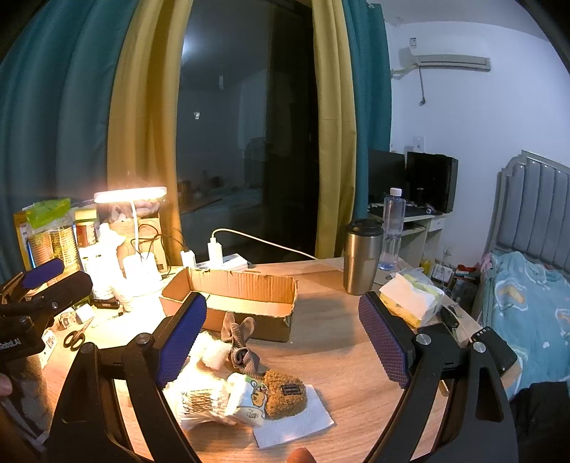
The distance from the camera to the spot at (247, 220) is 1.115m.
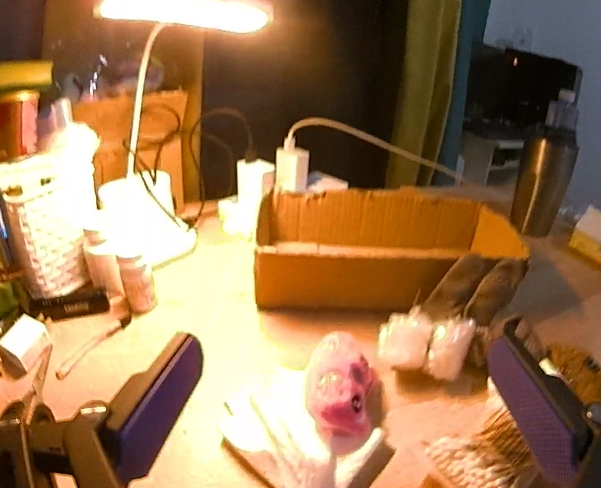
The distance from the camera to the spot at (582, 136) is 1.454m.
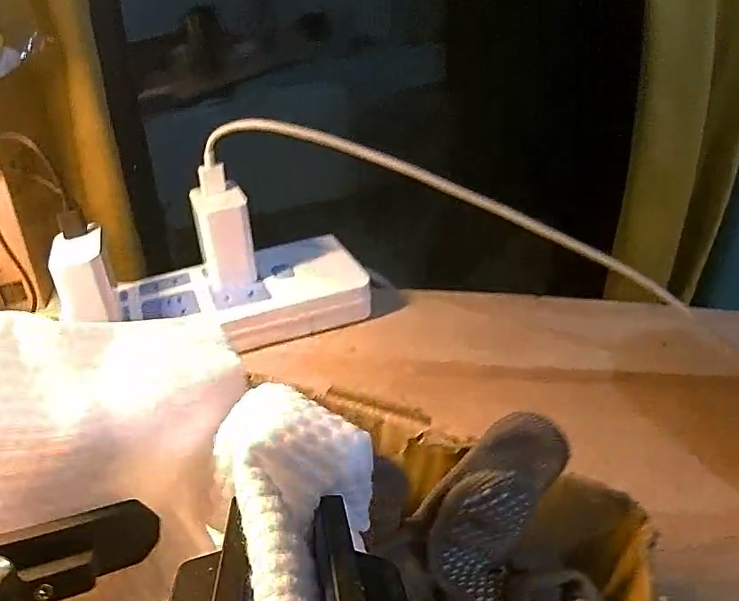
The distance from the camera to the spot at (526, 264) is 0.891m.
